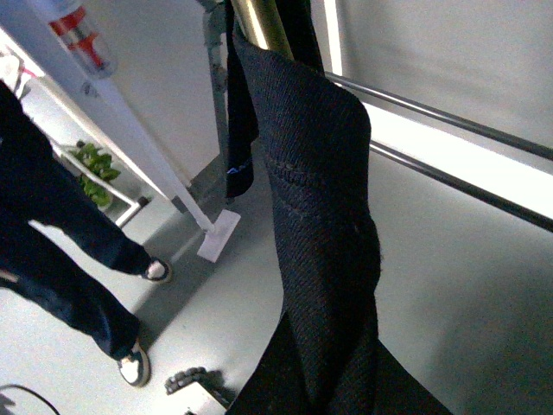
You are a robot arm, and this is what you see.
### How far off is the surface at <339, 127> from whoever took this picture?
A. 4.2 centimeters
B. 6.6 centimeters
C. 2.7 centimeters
B

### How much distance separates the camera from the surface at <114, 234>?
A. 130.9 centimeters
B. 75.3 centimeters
A

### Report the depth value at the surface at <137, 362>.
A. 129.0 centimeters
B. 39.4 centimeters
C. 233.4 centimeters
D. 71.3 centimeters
A

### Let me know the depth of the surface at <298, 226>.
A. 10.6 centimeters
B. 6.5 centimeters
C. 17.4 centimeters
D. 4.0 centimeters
B

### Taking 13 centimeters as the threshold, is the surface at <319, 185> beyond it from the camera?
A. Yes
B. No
B

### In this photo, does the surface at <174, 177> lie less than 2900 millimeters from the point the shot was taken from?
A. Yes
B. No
A

